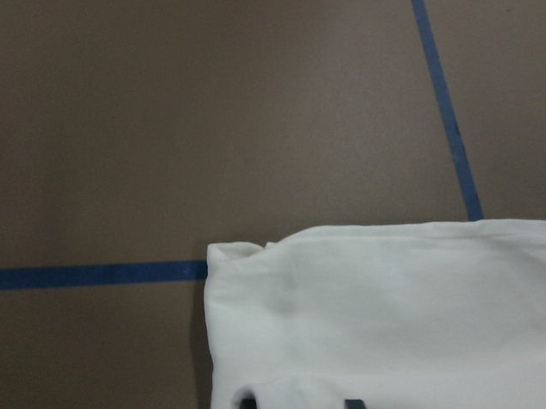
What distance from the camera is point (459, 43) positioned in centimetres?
28.6

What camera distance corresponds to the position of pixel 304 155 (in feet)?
0.773

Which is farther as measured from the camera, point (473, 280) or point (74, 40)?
point (74, 40)

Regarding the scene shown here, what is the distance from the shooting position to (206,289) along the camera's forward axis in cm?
18.8

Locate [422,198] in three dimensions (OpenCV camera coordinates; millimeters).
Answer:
(87, -4, 235)

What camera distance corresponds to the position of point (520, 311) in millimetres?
211

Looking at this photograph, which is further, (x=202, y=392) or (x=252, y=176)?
(x=252, y=176)

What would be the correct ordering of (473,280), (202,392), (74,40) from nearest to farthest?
(202,392) → (473,280) → (74,40)

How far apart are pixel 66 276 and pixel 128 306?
0.033m

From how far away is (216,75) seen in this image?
0.816 feet

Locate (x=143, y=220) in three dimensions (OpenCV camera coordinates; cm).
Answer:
(-6.7, 0.9, 20.9)

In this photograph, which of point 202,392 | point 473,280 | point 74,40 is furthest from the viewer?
point 74,40

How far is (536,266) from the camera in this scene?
0.722 feet

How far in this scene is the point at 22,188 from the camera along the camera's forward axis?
0.680 ft

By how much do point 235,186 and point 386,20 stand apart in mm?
170

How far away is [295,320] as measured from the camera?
0.188m

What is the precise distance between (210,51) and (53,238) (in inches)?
5.71

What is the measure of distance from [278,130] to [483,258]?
13.5cm

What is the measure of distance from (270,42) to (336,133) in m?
0.078

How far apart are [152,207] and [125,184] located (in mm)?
19

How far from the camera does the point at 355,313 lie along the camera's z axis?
193 mm

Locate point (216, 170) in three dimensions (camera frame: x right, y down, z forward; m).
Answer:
(-0.031, -0.019, 0.225)
